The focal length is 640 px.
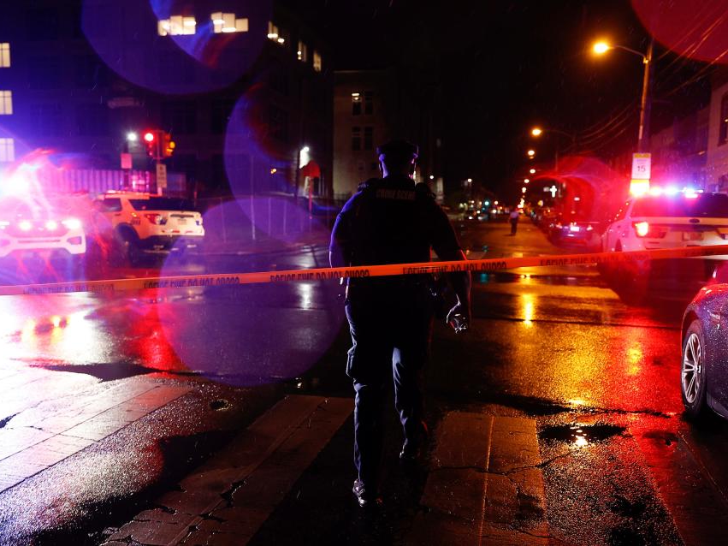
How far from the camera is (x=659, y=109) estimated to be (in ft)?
109

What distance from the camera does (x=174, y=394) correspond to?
5.49 metres

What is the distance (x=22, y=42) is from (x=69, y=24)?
4.37 meters

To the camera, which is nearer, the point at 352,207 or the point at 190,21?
the point at 352,207

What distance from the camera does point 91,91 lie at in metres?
43.0

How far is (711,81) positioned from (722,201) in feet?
59.1

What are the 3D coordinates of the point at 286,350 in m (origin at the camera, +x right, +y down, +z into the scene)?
(-0.88, 0.87, 7.19)

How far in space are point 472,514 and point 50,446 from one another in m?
2.89

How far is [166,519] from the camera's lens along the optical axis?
332 centimetres

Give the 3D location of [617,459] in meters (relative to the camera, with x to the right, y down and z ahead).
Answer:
(1.64, 1.21, 4.09)

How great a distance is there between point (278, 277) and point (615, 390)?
10.5 ft

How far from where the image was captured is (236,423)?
15.8 ft

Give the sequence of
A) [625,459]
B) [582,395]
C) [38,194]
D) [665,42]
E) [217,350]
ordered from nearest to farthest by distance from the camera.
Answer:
[625,459] → [582,395] → [217,350] → [38,194] → [665,42]

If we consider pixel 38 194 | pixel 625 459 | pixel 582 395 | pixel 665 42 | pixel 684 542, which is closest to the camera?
pixel 684 542

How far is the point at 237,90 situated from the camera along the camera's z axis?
38445mm

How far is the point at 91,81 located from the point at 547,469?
1799 inches

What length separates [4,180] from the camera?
4067 cm

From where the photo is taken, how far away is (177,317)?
915cm

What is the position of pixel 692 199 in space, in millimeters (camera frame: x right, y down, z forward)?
(6204, -1381, 11930)

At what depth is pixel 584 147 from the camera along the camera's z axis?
47698 millimetres

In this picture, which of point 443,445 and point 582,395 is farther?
point 582,395

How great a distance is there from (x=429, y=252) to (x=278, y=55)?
1513 inches

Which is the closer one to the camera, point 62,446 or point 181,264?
point 62,446
